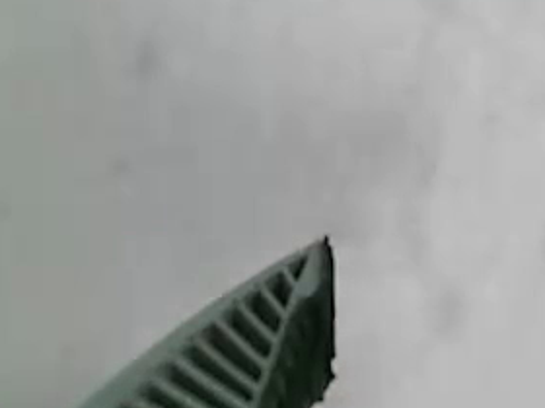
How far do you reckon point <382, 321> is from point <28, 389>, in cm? roughly 7.4 cm
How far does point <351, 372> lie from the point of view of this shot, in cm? roughly 18.1 cm
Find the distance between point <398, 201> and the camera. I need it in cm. roughly 18.2 cm
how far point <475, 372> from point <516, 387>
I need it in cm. roughly 0.8 cm
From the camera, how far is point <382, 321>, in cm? roughly 18.0 cm
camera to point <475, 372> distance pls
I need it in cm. roughly 17.5 cm
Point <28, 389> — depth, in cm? roughly 19.4 cm
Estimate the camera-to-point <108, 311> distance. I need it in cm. roughly 19.2 cm
